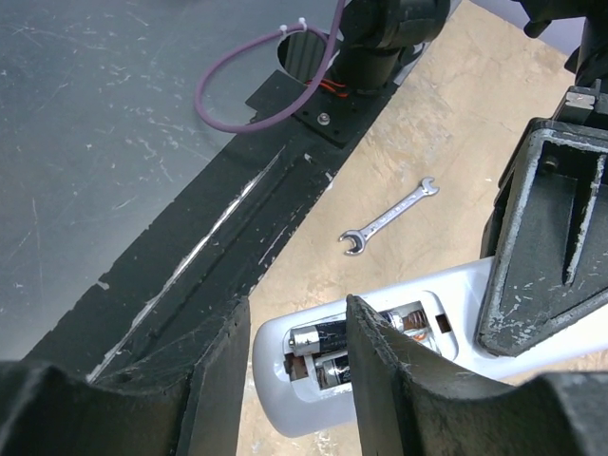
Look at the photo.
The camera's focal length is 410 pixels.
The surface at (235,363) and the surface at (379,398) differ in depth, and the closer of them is the surface at (379,398).
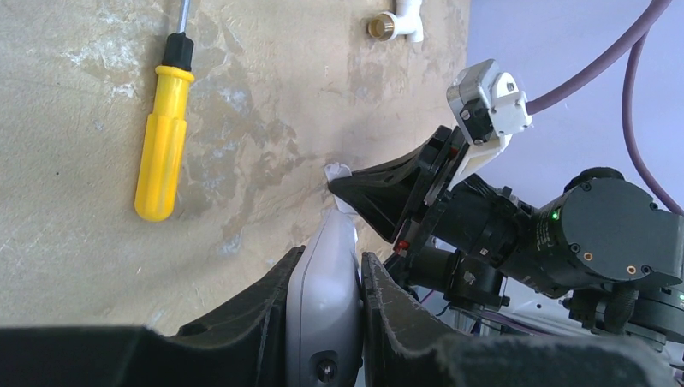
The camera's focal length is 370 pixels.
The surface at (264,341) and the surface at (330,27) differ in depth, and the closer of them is the surface at (264,341).
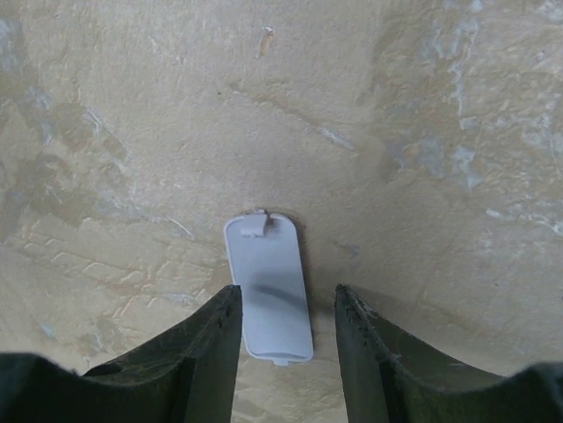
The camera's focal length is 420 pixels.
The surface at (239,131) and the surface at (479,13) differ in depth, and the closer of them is the surface at (479,13).
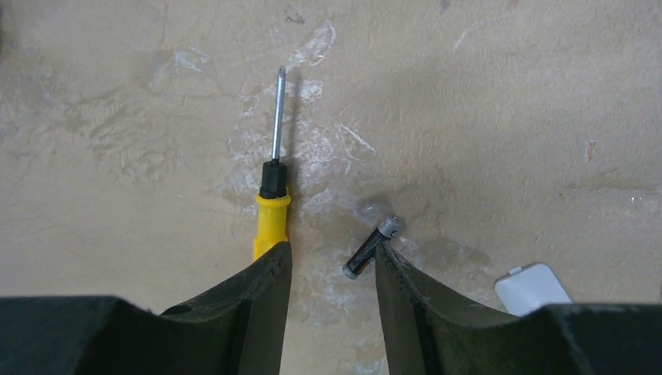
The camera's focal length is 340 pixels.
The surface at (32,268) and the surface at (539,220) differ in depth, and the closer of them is the surface at (539,220).
